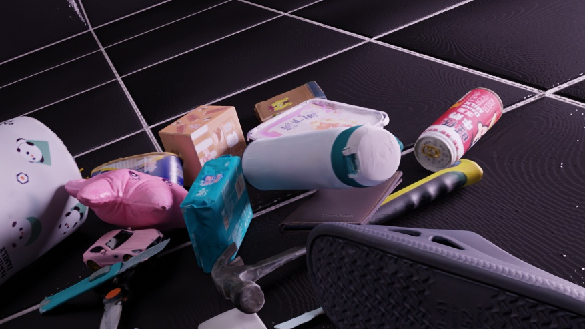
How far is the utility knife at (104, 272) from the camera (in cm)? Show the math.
Edge pixels: (39, 308), (168, 243)
Real span across the view: about 16.5 cm
Span in pixels = sqrt((168 - 39)^2 + (308 - 243)^2) = 144 px
Focal length: about 610 px
Distance from the camera = focal length * real span / span in pixels = 610 * 16.5 / 144 = 69.9 cm
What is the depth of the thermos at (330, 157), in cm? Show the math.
Edge pixels: (241, 162), (400, 154)
Real span across the view: about 17.8 cm
Span in pixels = sqrt((400 - 241)^2 + (162 - 154)^2) = 159 px
Distance from the camera = focal length * real span / span in pixels = 610 * 17.8 / 159 = 68.3 cm
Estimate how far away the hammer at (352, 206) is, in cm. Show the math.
Edge pixels: (225, 298), (463, 158)
Real span across the view: about 29.8 cm
Span in pixels = sqrt((463 - 225)^2 + (298 - 158)^2) = 276 px
Distance from the camera = focal length * real span / span in pixels = 610 * 29.8 / 276 = 65.9 cm
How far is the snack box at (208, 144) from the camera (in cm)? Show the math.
Edge pixels: (165, 151), (235, 109)
Real span across the view: about 12.3 cm
Span in pixels = sqrt((235 - 165)^2 + (151 - 109)^2) = 82 px
Distance from the camera = focal length * real span / span in pixels = 610 * 12.3 / 82 = 91.5 cm
